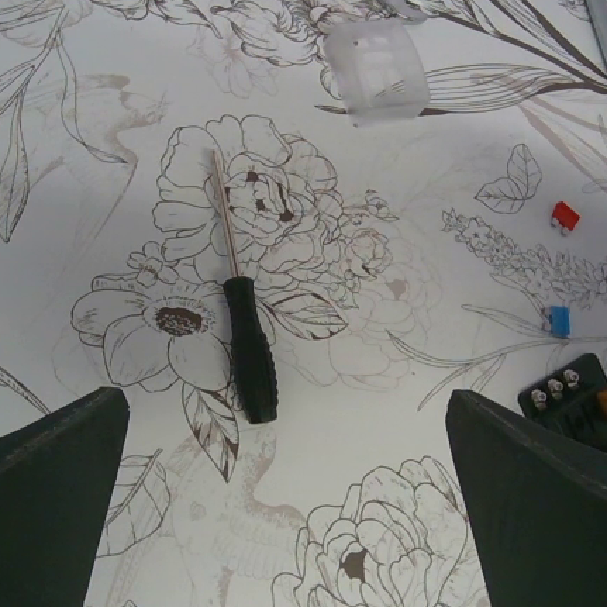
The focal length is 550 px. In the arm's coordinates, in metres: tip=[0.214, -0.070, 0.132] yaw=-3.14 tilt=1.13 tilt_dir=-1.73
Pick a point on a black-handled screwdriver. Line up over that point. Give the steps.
Black-handled screwdriver: pixel (252, 358)
Going straight down, the gripper lands at: (192, 426)
Error right in the image ~ 0.027 m
Error up in the image ~ 0.033 m
Image right, in the arm's axes = (cos(yaw), sin(yaw)) = (cos(-3.14), sin(-3.14)) = (-1.000, -0.002)
Image up, in the arm's axes = (-sin(yaw), cos(yaw)) = (0.002, -1.000)
Move = error right * image right + error up * image up = 0.027 * (-1.000, -0.002) + 0.033 * (0.002, -1.000) = (-0.027, -0.033) m
Goal = tip + move = (0.214, -0.070) + (-0.027, -0.033) = (0.187, -0.103) m
Length of the move = sqrt((-0.027)**2 + (-0.033)**2) = 0.043 m
Already lined up (within 0.02 m)? 0.043 >= 0.02, so no
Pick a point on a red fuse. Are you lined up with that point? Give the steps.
Red fuse: pixel (565, 218)
Going straight down, the gripper lands at: (192, 426)
Error right in the image ~ 0.250 m
Error up in the image ~ 0.145 m
Image right, in the arm's axes = (cos(yaw), sin(yaw)) = (cos(-3.14), sin(-3.14)) = (-1.000, -0.002)
Image up, in the arm's axes = (-sin(yaw), cos(yaw)) = (0.002, -1.000)
Move = error right * image right + error up * image up = 0.250 * (-1.000, -0.002) + 0.145 * (0.002, -1.000) = (-0.250, -0.145) m
Goal = tip + move = (0.214, -0.070) + (-0.250, -0.145) = (-0.036, -0.215) m
Length of the move = sqrt((-0.250)**2 + (-0.145)**2) = 0.289 m
Lined up (within 0.02 m)? 0.289 >= 0.02, so no
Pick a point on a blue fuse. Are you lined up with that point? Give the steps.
Blue fuse: pixel (559, 316)
Going straight down, the gripper lands at: (192, 426)
Error right in the image ~ 0.236 m
Error up in the image ~ 0.075 m
Image right, in the arm's axes = (cos(yaw), sin(yaw)) = (cos(-3.14), sin(-3.14)) = (-1.000, -0.002)
Image up, in the arm's axes = (-sin(yaw), cos(yaw)) = (0.002, -1.000)
Move = error right * image right + error up * image up = 0.236 * (-1.000, -0.002) + 0.075 * (0.002, -1.000) = (-0.236, -0.075) m
Goal = tip + move = (0.214, -0.070) + (-0.236, -0.075) = (-0.022, -0.145) m
Length of the move = sqrt((-0.236)**2 + (-0.075)**2) = 0.248 m
Lined up (within 0.02 m)? 0.248 >= 0.02, so no
